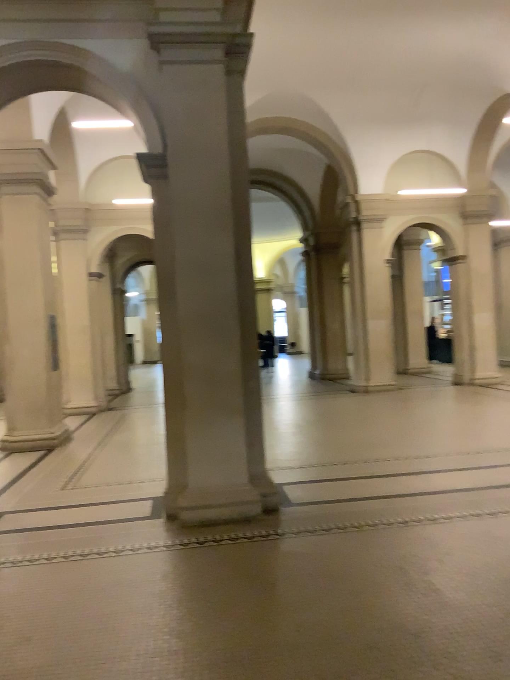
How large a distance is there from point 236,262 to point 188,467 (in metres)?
1.81

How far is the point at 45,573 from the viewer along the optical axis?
3832 millimetres

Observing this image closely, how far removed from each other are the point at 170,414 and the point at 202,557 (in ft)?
4.43

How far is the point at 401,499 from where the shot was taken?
4.88 m

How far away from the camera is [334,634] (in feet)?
9.49

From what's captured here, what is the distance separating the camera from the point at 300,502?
16.3ft

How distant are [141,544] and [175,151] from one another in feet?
10.6

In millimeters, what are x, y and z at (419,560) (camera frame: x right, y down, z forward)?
(1085, 1492, 3691)

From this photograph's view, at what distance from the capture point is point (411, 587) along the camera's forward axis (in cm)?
333

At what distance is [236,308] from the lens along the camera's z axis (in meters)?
4.84

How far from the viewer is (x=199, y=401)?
192 inches

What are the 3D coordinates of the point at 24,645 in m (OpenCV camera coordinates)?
(-1.19, 1.62, 2.91)

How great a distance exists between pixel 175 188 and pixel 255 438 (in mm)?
2271

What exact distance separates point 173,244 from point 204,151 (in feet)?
2.82

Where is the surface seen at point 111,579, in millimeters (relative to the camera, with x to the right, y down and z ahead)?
(-932, 1615, 3695)

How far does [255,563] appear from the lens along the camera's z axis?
12.5 ft

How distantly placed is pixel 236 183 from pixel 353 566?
3150 mm

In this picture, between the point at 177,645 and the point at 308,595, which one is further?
the point at 308,595

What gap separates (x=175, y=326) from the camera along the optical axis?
4.87 m
